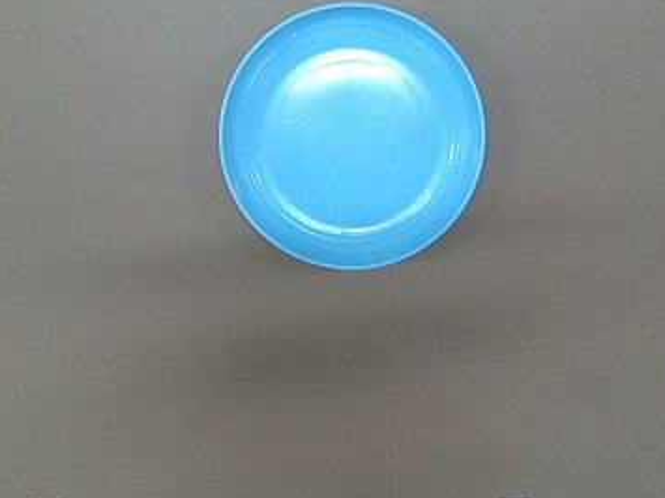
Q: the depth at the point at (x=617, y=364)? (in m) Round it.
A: About 0.60 metres
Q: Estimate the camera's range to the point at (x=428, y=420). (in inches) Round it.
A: About 24 inches
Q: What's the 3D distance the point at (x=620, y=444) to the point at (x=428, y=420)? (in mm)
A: About 168 millimetres
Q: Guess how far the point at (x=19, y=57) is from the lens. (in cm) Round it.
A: About 55 centimetres
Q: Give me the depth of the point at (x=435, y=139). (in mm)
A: About 556 millimetres
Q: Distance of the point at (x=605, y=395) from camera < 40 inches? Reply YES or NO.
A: YES
